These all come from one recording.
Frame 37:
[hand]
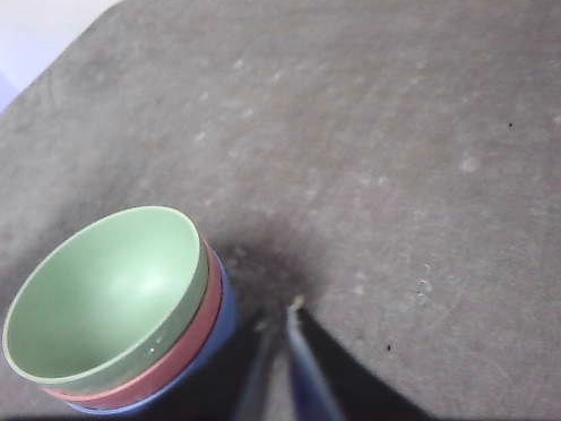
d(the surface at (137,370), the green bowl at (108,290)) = 13.2 centimeters
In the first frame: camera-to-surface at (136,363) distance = 31.2 centimeters
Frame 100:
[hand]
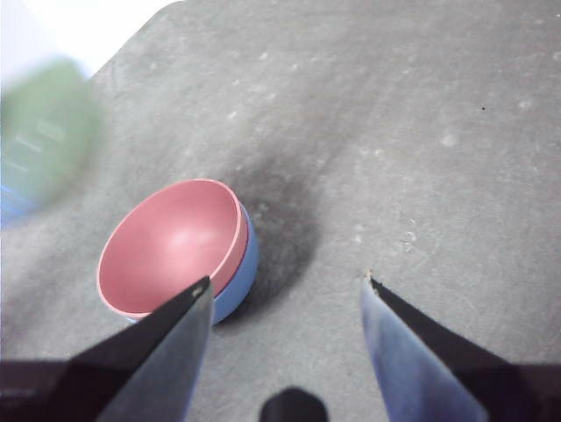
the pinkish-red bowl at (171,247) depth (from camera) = 43.9 centimeters
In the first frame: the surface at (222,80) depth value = 68.5 centimeters
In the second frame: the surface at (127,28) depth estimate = 91.3 centimeters
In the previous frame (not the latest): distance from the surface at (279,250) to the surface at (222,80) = 31.3 centimeters
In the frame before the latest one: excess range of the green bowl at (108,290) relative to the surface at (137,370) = 11.5 centimeters
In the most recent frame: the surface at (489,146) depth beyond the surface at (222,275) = 8.8 centimeters
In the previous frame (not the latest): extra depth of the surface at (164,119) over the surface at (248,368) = 58.0 centimeters
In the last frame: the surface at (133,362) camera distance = 7.8 centimeters
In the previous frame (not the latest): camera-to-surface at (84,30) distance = 97.3 centimeters
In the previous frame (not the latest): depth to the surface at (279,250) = 46.7 centimeters
